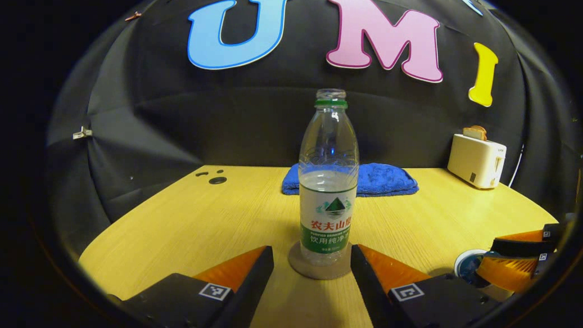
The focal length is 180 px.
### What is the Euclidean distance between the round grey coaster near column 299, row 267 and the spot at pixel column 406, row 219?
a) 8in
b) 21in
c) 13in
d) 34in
a

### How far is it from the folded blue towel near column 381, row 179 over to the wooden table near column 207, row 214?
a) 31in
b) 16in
b

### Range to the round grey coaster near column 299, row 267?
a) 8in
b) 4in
a

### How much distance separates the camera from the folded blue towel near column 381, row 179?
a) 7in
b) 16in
b

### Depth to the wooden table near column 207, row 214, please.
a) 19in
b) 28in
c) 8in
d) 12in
d

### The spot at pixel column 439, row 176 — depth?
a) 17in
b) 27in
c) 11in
a

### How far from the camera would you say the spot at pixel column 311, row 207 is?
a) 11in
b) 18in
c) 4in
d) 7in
d

